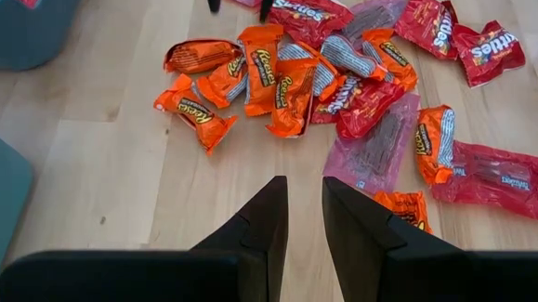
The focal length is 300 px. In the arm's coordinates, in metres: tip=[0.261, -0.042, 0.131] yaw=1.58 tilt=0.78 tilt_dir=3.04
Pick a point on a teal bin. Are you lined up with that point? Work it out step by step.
Teal bin: pixel (24, 31)
Going straight down, the gripper lands at: (277, 235)
Error right in the picture ~ -0.204 m
Error up in the picture ~ 0.146 m
Picture right, in the arm's axes = (cos(yaw), sin(yaw)) = (cos(1.58), sin(1.58)) = (-0.009, 1.000)
Picture up, in the arm's axes = (-sin(yaw), cos(yaw)) = (-1.000, -0.009)
Move = error right * picture right + error up * picture up = -0.204 * (-0.009, 1.000) + 0.146 * (-1.000, -0.009) = (-0.144, -0.205) m
Goal = tip + move = (0.261, -0.042) + (-0.144, -0.205) = (0.117, -0.247) m
Length of the move = sqrt((-0.144)**2 + (-0.205)**2) = 0.251 m
Lined up (within 0.02 m)? 0.251 >= 0.02, so no
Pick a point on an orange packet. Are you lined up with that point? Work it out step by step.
Orange packet: pixel (177, 101)
Going straight down, the gripper lands at: (277, 235)
Error right in the picture ~ -0.085 m
Error up in the picture ~ 0.104 m
Picture right, in the arm's axes = (cos(yaw), sin(yaw)) = (cos(1.58), sin(1.58)) = (-0.009, 1.000)
Picture up, in the arm's axes = (-sin(yaw), cos(yaw)) = (-1.000, -0.009)
Move = error right * picture right + error up * picture up = -0.085 * (-0.009, 1.000) + 0.104 * (-1.000, -0.009) = (-0.103, -0.086) m
Goal = tip + move = (0.261, -0.042) + (-0.103, -0.086) = (0.158, -0.128) m
Length of the move = sqrt((-0.103)**2 + (-0.086)**2) = 0.134 m
Lined up (within 0.02 m)? 0.134 >= 0.02, so no
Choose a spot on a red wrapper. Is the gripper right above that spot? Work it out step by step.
Red wrapper: pixel (491, 52)
Going straight down, the gripper lands at: (277, 235)
Error right in the picture ~ 0.218 m
Error up in the picture ~ 0.178 m
Picture right, in the arm's axes = (cos(yaw), sin(yaw)) = (cos(1.58), sin(1.58)) = (-0.009, 1.000)
Picture up, in the arm's axes = (-sin(yaw), cos(yaw)) = (-1.000, -0.009)
Move = error right * picture right + error up * picture up = 0.218 * (-0.009, 1.000) + 0.178 * (-1.000, -0.009) = (-0.180, 0.216) m
Goal = tip + move = (0.261, -0.042) + (-0.180, 0.216) = (0.081, 0.174) m
Length of the move = sqrt((-0.180)**2 + 0.216**2) = 0.281 m
Lined up (within 0.02 m)? 0.281 >= 0.02, so no
